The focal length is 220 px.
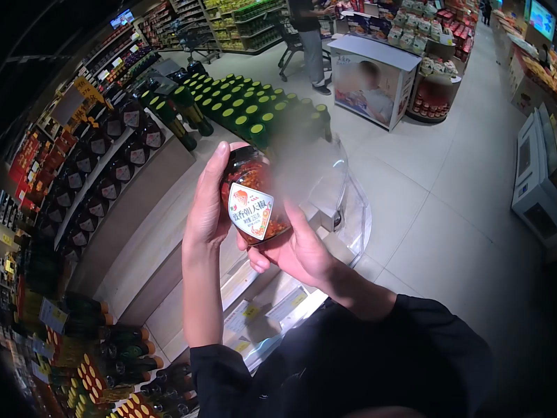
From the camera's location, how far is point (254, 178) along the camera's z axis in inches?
8.66

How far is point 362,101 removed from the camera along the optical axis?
193.4 cm

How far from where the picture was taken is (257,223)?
0.730 feet

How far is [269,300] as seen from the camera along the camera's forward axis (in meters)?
0.754

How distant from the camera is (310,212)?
27.22 inches

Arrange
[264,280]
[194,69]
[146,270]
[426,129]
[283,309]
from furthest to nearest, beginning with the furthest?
[426,129], [194,69], [264,280], [283,309], [146,270]

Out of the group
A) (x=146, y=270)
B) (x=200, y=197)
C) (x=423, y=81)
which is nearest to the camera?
(x=200, y=197)

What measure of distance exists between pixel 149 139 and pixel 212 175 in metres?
0.490

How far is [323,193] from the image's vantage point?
2.391 ft

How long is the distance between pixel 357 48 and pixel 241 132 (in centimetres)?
163.9

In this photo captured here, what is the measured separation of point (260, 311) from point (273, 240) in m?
0.580

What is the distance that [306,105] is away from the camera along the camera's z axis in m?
0.794

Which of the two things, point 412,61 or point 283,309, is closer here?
point 283,309

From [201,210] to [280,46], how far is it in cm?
441.2

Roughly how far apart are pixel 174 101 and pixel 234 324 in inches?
34.27

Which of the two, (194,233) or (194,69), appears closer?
(194,233)

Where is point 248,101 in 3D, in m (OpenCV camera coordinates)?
(-0.116, -0.390, 0.712)

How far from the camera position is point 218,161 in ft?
0.679

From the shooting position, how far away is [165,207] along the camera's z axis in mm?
644

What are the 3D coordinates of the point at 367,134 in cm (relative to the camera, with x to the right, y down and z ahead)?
(99.0, -83.7, 215.5)

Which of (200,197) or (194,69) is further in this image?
(194,69)

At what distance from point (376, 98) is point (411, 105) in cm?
61.8

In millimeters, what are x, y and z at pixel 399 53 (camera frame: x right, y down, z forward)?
(1102, -1456, 1365)
